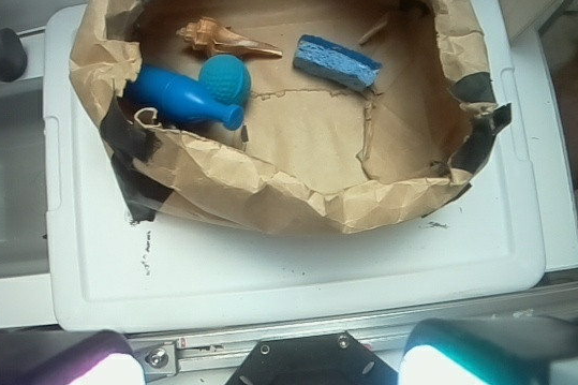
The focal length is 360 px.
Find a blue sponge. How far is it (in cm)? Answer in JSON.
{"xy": [336, 61], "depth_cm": 27.8}
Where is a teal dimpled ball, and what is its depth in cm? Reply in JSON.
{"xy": [223, 76], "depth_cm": 27.2}
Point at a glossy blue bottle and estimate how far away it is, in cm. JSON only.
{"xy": [182, 98], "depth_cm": 25.7}
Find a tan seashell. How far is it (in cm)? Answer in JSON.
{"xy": [223, 38], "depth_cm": 29.0}
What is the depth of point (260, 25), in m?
0.308
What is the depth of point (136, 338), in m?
0.300
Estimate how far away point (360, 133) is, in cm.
29.8
